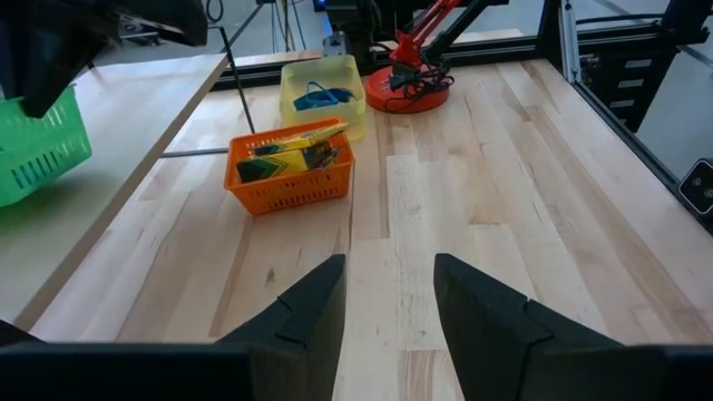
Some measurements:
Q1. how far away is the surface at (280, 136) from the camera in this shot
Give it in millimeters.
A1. 494 mm

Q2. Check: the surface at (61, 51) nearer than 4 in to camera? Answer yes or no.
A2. No

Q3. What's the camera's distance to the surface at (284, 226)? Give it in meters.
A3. 0.434 m

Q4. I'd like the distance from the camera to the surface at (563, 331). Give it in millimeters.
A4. 62 mm

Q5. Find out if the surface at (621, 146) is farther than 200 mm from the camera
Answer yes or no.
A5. Yes

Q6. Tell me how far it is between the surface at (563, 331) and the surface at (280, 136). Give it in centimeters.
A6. 46.9 cm

